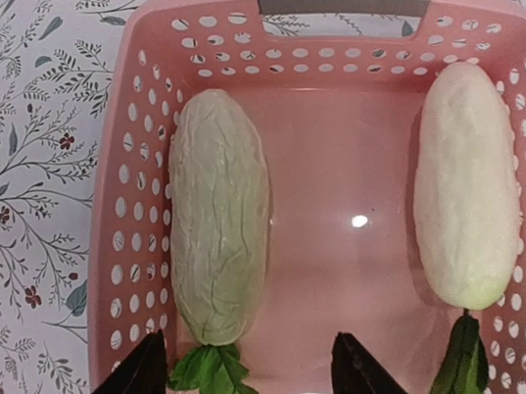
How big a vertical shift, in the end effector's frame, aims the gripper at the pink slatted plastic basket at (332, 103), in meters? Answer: Up by 0.044 m
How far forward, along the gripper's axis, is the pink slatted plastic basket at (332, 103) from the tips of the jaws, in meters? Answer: 0.140 m
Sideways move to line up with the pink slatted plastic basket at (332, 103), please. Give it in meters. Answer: Right by 0.052 m
